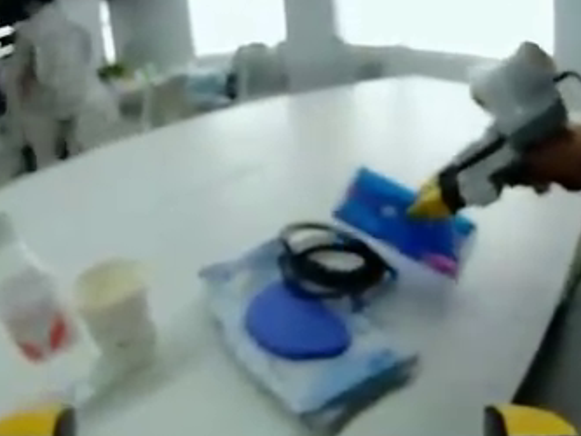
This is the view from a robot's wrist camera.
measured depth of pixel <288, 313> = 0.331m
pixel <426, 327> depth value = 0.319m
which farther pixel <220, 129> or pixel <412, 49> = pixel <412, 49>
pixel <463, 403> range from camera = 0.239m
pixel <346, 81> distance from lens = 1.830m
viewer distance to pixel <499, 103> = 0.254m
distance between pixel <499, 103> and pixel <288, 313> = 0.259m
